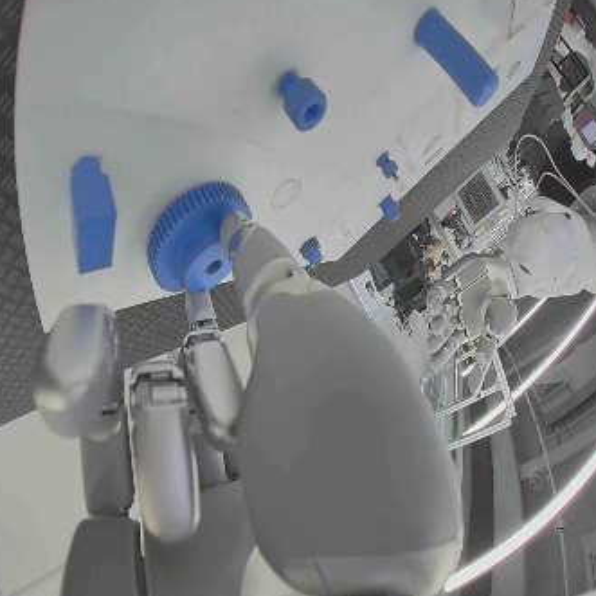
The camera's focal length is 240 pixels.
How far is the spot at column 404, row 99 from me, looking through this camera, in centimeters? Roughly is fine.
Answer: 14 cm.
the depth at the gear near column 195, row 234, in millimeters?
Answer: 110 mm.
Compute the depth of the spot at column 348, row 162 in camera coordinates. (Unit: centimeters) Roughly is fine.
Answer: 17 cm.
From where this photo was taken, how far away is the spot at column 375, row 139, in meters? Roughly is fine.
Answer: 0.17 m.
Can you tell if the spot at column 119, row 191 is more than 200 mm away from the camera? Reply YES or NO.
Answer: NO.
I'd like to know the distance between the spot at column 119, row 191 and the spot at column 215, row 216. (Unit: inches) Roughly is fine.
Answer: 2 in.
